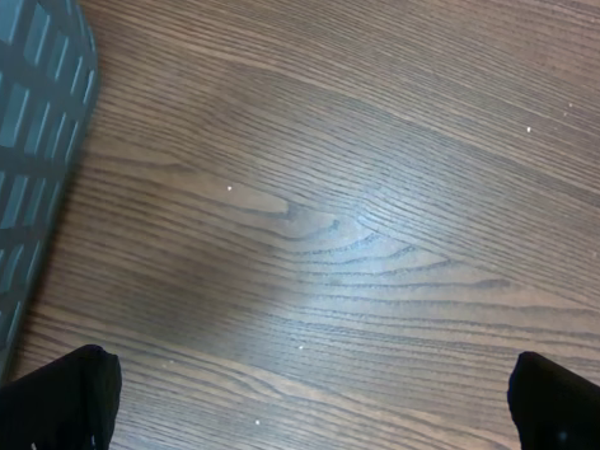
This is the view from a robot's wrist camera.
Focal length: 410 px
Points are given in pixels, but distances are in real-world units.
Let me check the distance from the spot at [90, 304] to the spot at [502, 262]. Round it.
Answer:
12 inches
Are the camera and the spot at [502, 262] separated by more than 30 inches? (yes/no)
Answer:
no
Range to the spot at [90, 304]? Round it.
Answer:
11 inches
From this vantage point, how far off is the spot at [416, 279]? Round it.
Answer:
12 inches
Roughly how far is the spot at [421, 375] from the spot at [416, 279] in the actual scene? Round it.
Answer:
3 inches
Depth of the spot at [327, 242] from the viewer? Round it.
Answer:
12 inches
